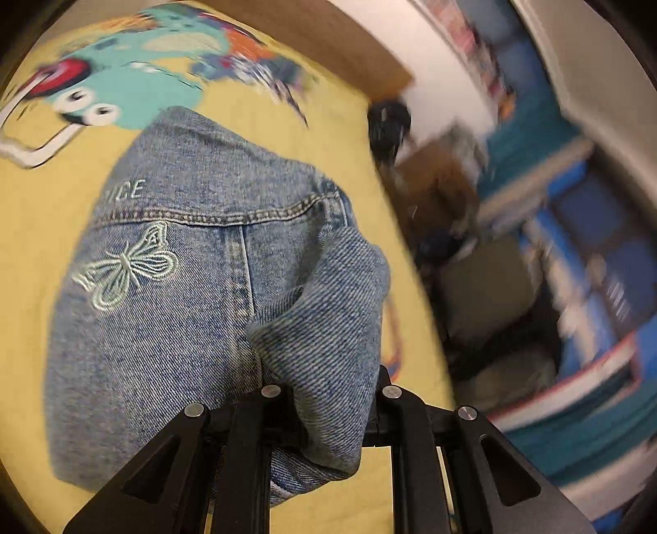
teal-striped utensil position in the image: not visible
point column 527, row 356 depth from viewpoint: 86.8 centimetres
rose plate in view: no
